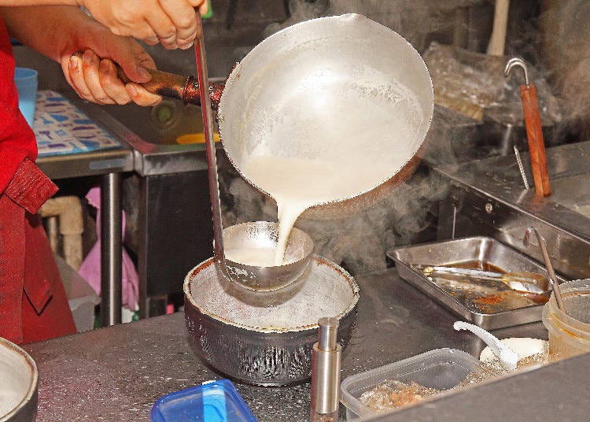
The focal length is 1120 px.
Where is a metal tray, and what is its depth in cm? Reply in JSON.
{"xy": [472, 288], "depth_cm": 139.9}
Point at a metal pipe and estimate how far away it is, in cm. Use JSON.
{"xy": [111, 250], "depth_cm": 185.2}
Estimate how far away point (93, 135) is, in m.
1.871
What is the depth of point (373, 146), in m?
1.242
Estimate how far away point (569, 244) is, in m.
1.436
